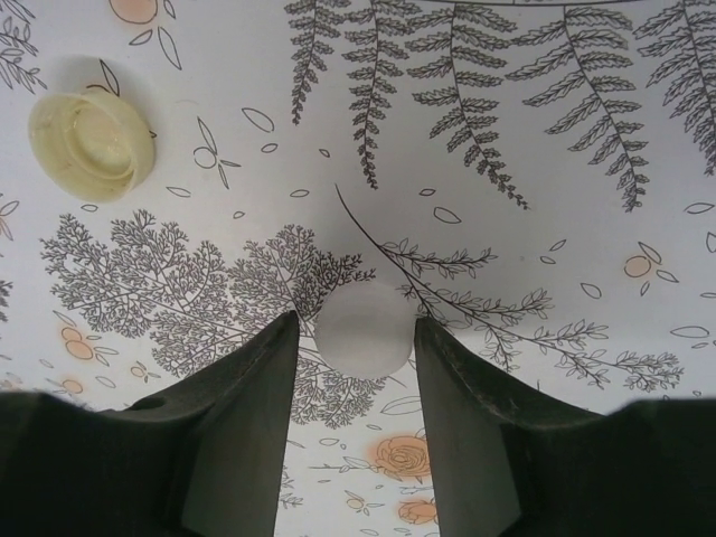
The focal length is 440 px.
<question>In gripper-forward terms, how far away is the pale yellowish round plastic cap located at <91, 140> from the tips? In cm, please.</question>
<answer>~3.1 cm</answer>
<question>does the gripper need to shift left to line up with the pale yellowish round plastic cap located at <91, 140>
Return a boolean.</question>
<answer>true</answer>
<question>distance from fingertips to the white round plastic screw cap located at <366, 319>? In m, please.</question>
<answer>~0.011 m</answer>
